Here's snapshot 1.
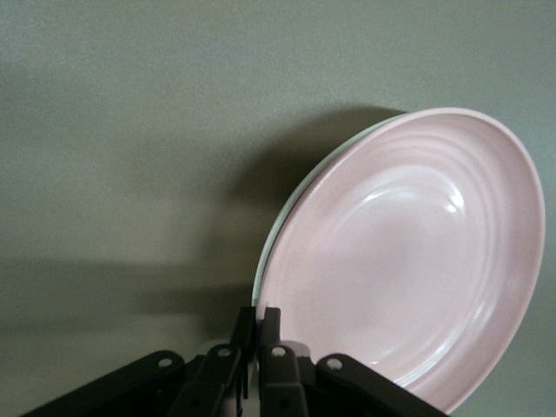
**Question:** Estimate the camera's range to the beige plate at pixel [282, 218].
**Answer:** ~15.3 cm

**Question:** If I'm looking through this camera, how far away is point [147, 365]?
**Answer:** ~10.9 cm

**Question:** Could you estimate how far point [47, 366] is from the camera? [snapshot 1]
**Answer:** ~16.5 cm

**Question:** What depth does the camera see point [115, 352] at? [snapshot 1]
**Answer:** ~17.5 cm

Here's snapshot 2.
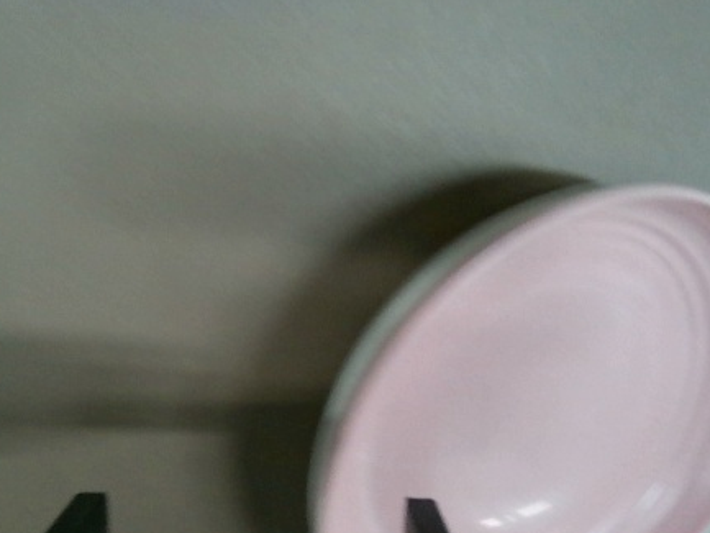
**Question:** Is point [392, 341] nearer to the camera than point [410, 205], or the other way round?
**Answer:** point [392, 341]

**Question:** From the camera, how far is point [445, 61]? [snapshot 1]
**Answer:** ~19.0 cm

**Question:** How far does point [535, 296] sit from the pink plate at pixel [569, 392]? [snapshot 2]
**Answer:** ~4.3 cm

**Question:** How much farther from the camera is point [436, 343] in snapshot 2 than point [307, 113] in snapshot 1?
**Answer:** 3.7 cm

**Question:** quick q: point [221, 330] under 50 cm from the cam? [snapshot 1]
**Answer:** yep

